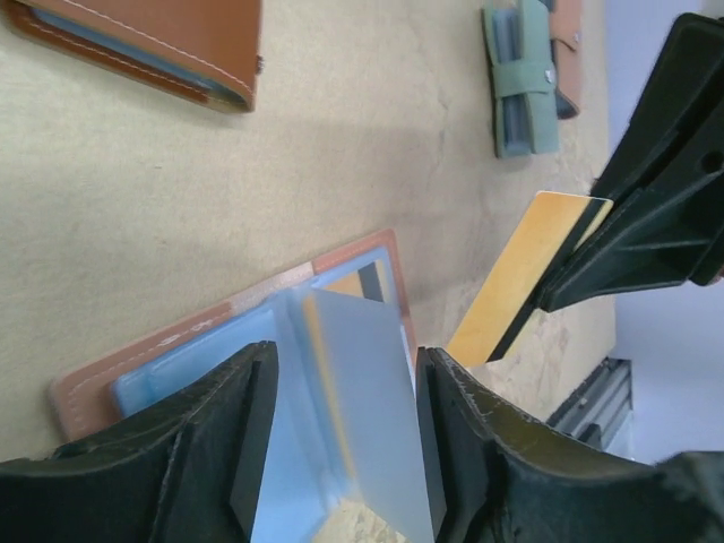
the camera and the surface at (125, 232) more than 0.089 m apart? Yes
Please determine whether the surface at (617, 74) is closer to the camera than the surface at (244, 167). No
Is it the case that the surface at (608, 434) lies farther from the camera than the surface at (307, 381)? Yes
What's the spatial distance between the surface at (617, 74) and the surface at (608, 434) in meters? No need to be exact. 0.47 m
